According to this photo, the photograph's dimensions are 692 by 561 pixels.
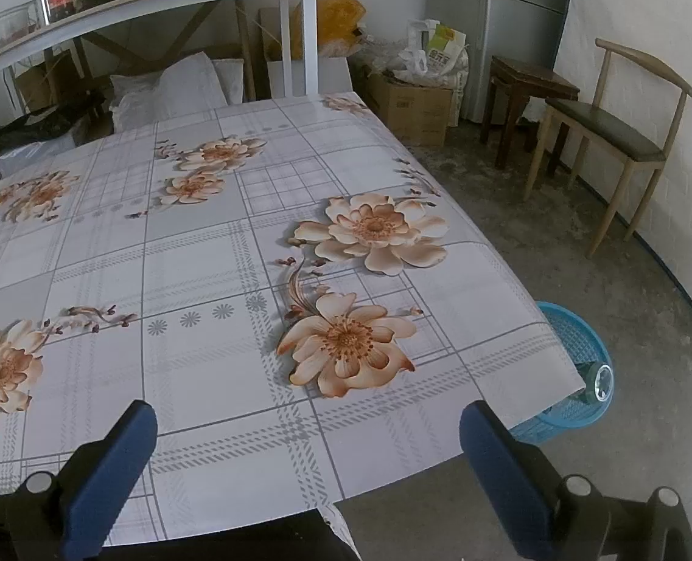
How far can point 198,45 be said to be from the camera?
1452 mm

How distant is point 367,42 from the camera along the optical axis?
1.594 metres

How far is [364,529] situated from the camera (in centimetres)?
53.7

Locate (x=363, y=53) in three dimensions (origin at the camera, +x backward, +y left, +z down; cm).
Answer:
(-153.1, -11.0, -106.6)

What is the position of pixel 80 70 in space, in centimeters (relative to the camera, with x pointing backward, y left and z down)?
(-134.9, 132.0, -113.2)

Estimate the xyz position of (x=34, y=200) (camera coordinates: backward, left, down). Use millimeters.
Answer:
(-379, 425, -122)

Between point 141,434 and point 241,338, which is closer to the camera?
point 141,434

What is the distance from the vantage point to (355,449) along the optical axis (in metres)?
0.188

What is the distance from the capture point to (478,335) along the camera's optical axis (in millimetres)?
246

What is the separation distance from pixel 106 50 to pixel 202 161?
150.5 centimetres

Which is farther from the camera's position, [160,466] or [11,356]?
[11,356]

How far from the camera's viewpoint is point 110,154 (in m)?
0.459

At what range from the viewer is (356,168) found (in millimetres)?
400

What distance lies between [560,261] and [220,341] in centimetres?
112.8

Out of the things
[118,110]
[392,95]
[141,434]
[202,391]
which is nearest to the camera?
[141,434]

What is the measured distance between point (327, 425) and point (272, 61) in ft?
5.560

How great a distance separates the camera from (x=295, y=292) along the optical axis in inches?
10.53

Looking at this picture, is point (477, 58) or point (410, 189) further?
point (477, 58)

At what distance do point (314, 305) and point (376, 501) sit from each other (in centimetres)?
49.0

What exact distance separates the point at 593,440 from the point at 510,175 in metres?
1.098

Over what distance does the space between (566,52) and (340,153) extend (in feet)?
5.544

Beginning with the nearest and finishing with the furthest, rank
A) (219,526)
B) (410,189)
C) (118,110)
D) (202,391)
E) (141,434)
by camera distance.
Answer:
(141,434), (219,526), (202,391), (410,189), (118,110)

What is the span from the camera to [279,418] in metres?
0.196
